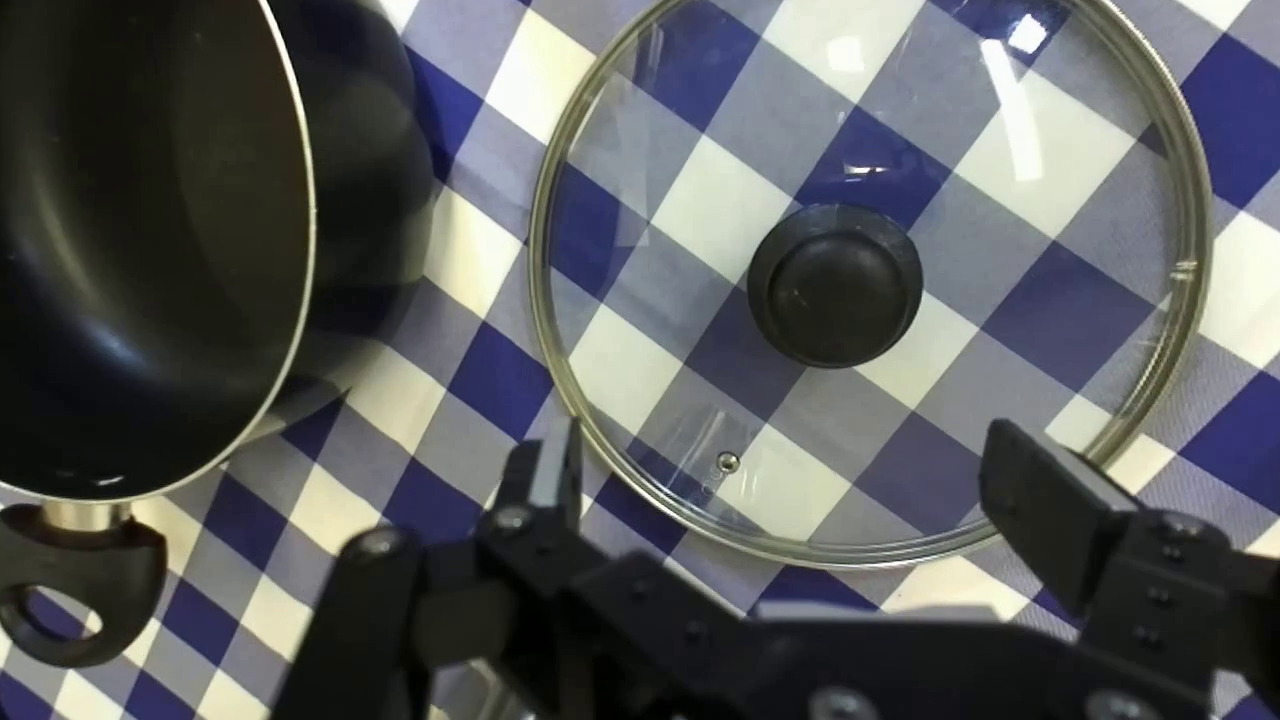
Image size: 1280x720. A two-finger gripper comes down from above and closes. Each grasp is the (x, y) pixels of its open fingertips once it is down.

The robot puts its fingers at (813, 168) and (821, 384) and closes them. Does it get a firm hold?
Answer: Yes

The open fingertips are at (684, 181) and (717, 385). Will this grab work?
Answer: No

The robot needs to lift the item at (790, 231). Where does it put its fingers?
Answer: [[720, 285], [948, 272]]

